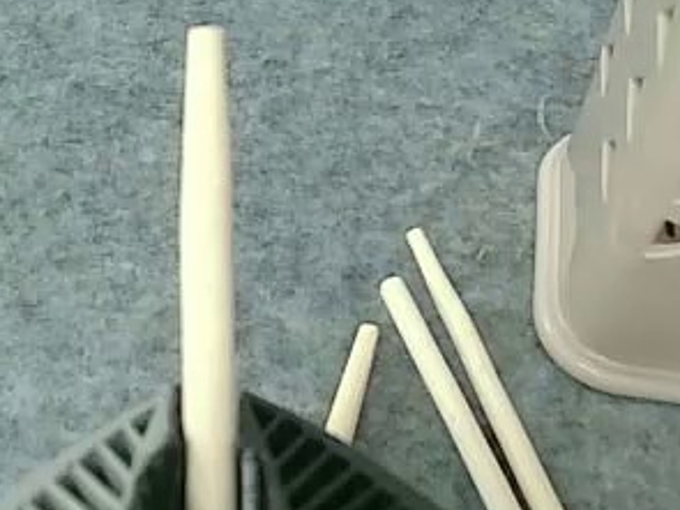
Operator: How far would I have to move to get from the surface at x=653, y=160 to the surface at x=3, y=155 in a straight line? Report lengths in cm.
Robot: About 15.0 centimetres apart.
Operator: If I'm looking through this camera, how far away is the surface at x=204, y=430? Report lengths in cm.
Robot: The surface at x=204, y=430 sits about 11.9 centimetres away.
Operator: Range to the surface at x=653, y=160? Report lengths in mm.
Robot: Around 181 millimetres.
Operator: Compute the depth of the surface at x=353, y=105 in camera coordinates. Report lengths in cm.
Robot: Maybe 26.6 centimetres.
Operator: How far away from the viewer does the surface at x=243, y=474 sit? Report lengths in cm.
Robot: Somewhere near 11.9 centimetres.
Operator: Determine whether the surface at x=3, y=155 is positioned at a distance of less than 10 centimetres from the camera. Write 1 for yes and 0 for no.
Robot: 0
